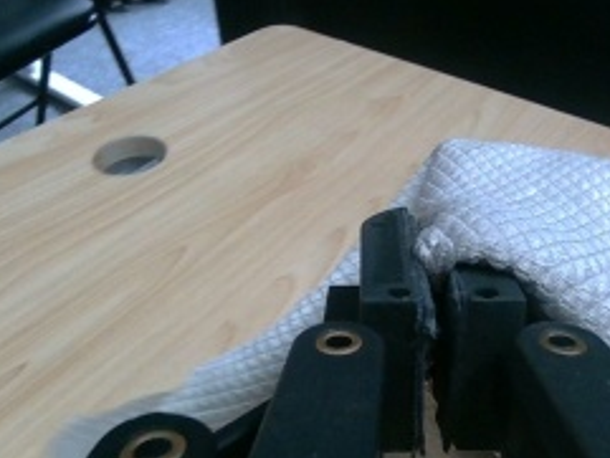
[request] How far does the camera sit from pixel (135, 231)? A rough figure will do.
[reply] 34 cm
[request] Could you tell me how far apart pixel (441, 46) and pixel (398, 266) really are? A rough figure will do.
[reply] 129 cm
[request] Quick one: depth of pixel (24, 170)? A rough figure will do.
[reply] 39 cm
[request] How far apart, point to point, are pixel (135, 231) and pixel (105, 135)? A rough figure will do.
[reply] 12 cm
